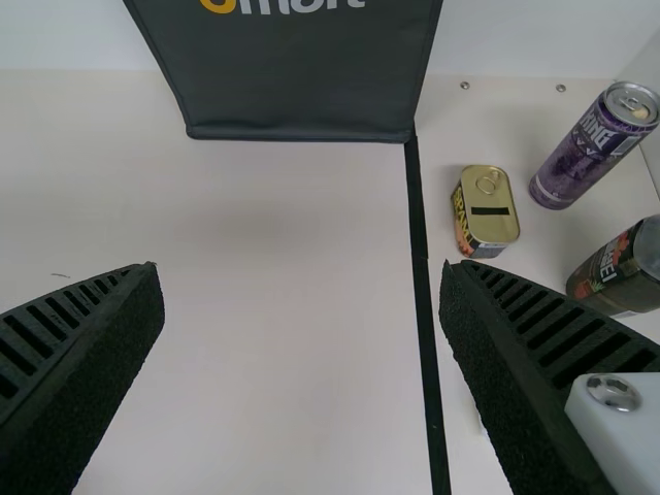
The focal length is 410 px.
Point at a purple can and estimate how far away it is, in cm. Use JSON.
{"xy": [624, 113], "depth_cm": 37.2}
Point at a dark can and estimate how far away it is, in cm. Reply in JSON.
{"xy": [617, 283], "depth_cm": 37.2}
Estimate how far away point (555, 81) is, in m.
0.595
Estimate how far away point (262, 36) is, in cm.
40.1
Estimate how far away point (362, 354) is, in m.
0.425
